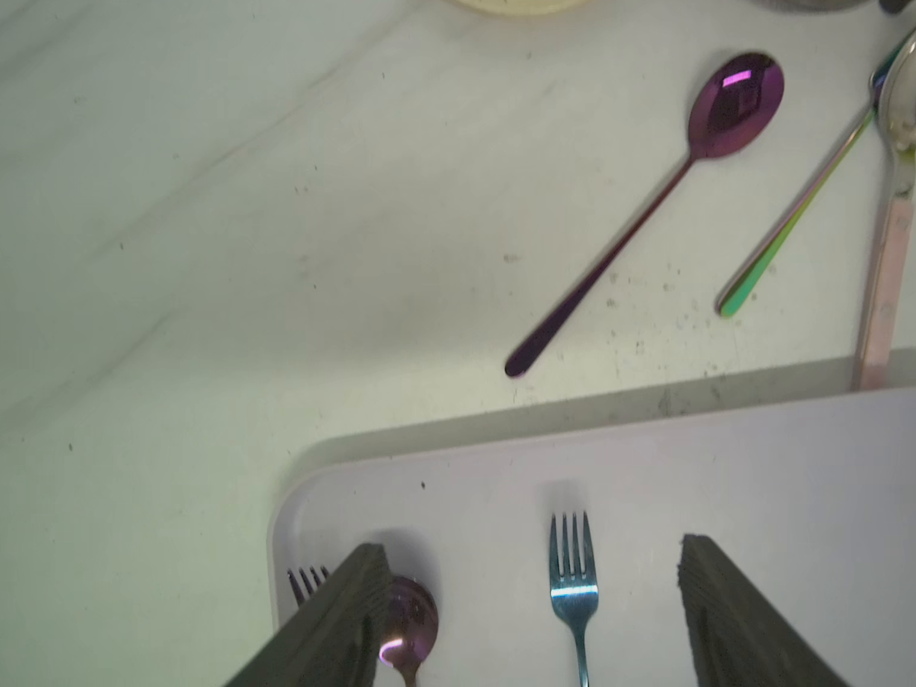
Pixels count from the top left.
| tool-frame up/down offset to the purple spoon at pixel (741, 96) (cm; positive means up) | 9.2 |
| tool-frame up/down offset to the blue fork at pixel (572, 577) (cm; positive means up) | -10.6 |
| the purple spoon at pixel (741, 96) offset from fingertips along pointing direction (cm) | 17.6 |
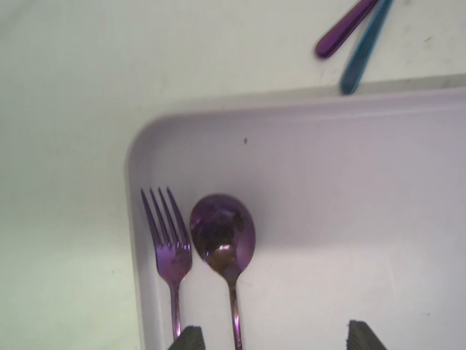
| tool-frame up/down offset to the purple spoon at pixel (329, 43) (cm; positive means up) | 9.2 |
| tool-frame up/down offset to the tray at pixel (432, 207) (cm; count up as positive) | 0.7 |
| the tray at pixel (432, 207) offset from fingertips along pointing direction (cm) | 7.3 |
